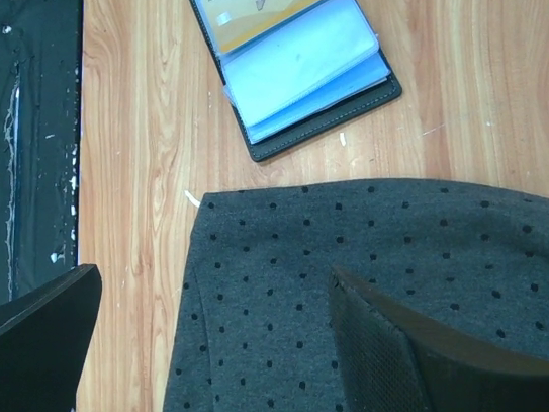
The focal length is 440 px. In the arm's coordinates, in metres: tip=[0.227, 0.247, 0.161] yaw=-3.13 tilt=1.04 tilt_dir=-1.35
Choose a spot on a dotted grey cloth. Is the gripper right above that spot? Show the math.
Dotted grey cloth: at (525, 267)
Going straight down, the gripper lands at: (285, 278)
Error right in the picture ≈ 0.128 m
Error up in the picture ≈ 0.006 m
Picture right, in the arm's axes = (cos(yaw), sin(yaw)) = (cos(-3.13), sin(-3.13)) = (-1.000, -0.012)
Picture up, in the arm's axes = (-sin(yaw), cos(yaw)) = (0.012, -1.000)
Move = error right × picture right + error up × picture up = 0.128 × (-1.000, -0.012) + 0.006 × (0.012, -1.000) = (-0.128, -0.008) m
Goal = tip + move = (0.227, 0.247) + (-0.128, -0.008) = (0.099, 0.239) m
Length of the move = √((-0.128)² + (-0.008)²) = 0.128 m
Lined up (within 0.02 m)? 0.128 ≥ 0.02, so no
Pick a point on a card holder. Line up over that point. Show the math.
Card holder: at (308, 75)
Going straight down, the gripper lands at: (285, 278)
Error right in the picture ≈ 0.018 m
Error up in the picture ≈ 0.127 m
Picture right, in the arm's axes = (cos(yaw), sin(yaw)) = (cos(-3.13), sin(-3.13)) = (-1.000, -0.012)
Picture up, in the arm's axes = (-sin(yaw), cos(yaw)) = (0.012, -1.000)
Move = error right × picture right + error up × picture up = 0.018 × (-1.000, -0.012) + 0.127 × (0.012, -1.000) = (-0.016, -0.127) m
Goal = tip + move = (0.227, 0.247) + (-0.016, -0.127) = (0.211, 0.120) m
Length of the move = √((-0.016)² + (-0.127)²) = 0.128 m
Already lined up (within 0.02 m)? 0.128 ≥ 0.02, so no
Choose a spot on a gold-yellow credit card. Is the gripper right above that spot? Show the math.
Gold-yellow credit card: at (246, 4)
Going straight down, the gripper lands at: (285, 278)
Error right in the picture ≈ -0.026 m
Error up in the picture ≈ 0.191 m
Picture right, in the arm's axes = (cos(yaw), sin(yaw)) = (cos(-3.13), sin(-3.13)) = (-1.000, -0.012)
Picture up, in the arm's axes = (-sin(yaw), cos(yaw)) = (0.012, -1.000)
Move = error right × picture right + error up × picture up = -0.026 × (-1.000, -0.012) + 0.191 × (0.012, -1.000) = (0.028, -0.191) m
Goal = tip + move = (0.227, 0.247) + (0.028, -0.191) = (0.255, 0.056) m
Length of the move = √(0.028² + (-0.191)²) = 0.193 m
Lined up (within 0.02 m)? 0.193 ≥ 0.02, so no
